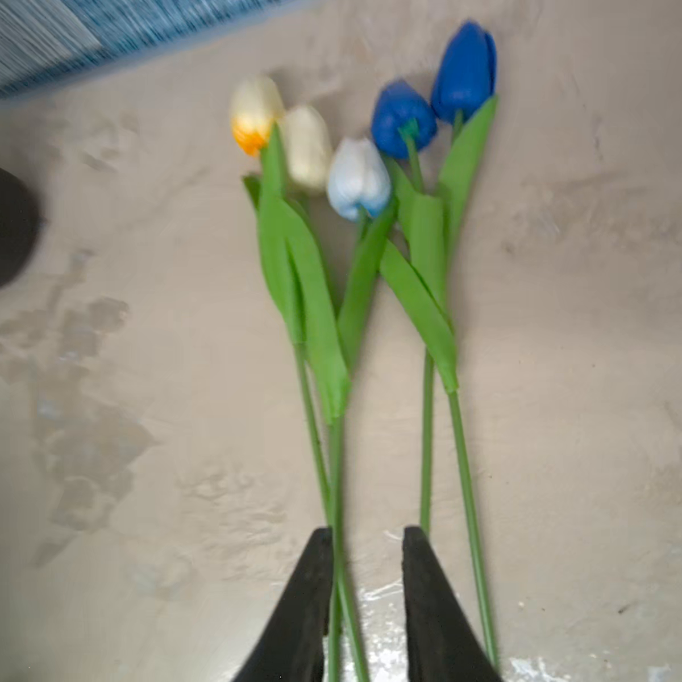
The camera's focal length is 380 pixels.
Drawing a vertical line through the yellow tulip at pixel (257, 109), how many of the tulip stem at pixel (454, 401) and the yellow tulip at pixel (257, 109) lie strictly to its right in the picture: none or one? -> one
If someone wants to set a spoon beside the tulip stem at pixel (454, 401) on the same side as the gripper, which side, right or left, in the camera's view should they use? -> left
If a person looks straight into the lens, is the blue tulip at pixel (470, 60) on their left side relative to the yellow tulip at pixel (257, 109)? -> yes
Would the centre of the photo get closer to the blue tulip at pixel (470, 60) if the blue tulip at pixel (470, 60) were nudged slightly rightward? -> no
Trimming the image upward from its lower edge, which of the blue tulip at pixel (470, 60) or the white tulip at pixel (360, 186) is the last to be trimmed off? -> the blue tulip
